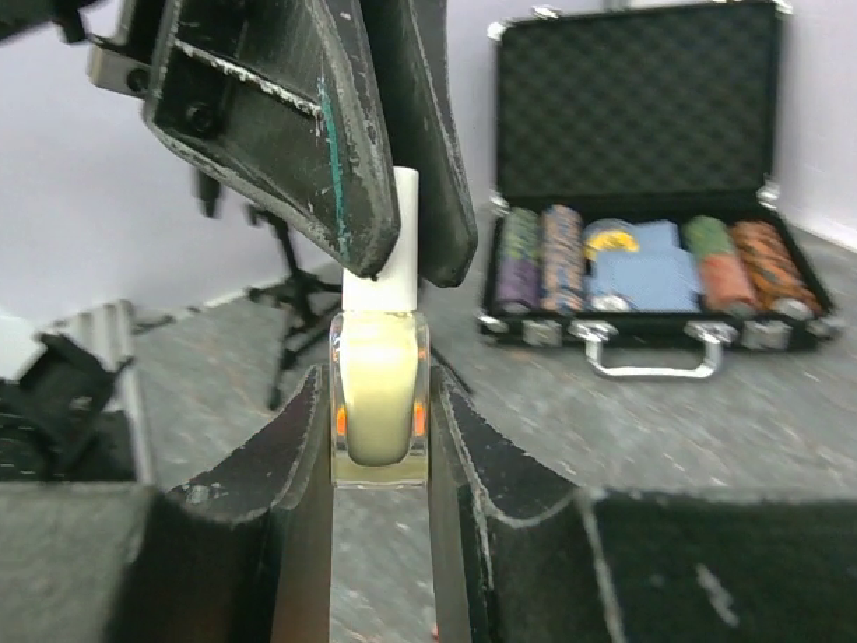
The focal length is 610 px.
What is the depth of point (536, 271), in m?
0.598
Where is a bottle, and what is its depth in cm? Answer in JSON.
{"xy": [379, 350], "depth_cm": 11.8}
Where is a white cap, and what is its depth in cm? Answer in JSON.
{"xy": [387, 294], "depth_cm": 12.3}
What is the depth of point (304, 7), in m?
0.132
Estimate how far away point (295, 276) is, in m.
0.587
